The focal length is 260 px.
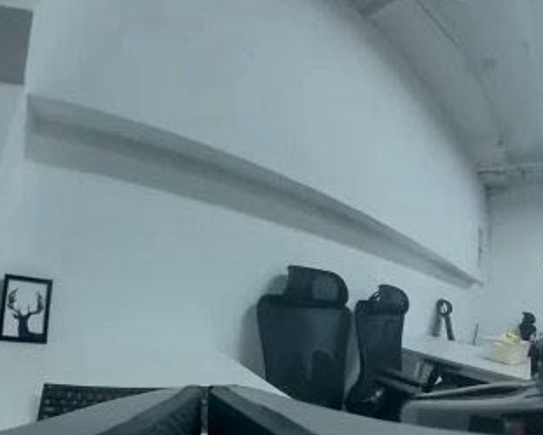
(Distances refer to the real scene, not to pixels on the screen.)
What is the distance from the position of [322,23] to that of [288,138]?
0.871 metres

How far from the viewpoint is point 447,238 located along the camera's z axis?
7.865 ft

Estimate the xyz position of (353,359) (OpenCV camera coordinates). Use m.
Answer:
(0.511, 0.800, 1.426)

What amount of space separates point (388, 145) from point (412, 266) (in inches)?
44.05

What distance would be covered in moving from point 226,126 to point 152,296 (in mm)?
651

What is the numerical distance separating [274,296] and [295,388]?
40.6cm

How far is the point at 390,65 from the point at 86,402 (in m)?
2.514

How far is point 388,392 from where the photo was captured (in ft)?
3.319

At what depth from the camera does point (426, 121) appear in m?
2.263

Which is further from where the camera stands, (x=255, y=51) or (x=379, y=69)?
(x=379, y=69)

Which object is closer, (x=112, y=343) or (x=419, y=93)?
(x=112, y=343)

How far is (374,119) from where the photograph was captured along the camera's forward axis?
5.214 ft

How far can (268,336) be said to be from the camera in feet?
3.307

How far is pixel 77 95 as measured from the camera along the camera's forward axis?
0.592 m

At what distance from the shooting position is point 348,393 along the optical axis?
129.3cm

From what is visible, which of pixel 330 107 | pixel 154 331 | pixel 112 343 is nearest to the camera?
pixel 112 343

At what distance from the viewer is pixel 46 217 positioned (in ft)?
2.059

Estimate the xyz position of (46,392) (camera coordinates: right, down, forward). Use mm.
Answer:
(-391, 312, 294)

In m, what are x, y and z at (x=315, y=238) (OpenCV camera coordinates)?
(0.229, 0.107, 1.401)

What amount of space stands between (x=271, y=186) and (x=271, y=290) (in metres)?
0.473

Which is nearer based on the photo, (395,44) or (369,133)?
(369,133)

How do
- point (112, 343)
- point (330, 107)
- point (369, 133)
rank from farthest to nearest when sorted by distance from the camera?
1. point (369, 133)
2. point (330, 107)
3. point (112, 343)

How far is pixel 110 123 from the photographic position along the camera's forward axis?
0.707m
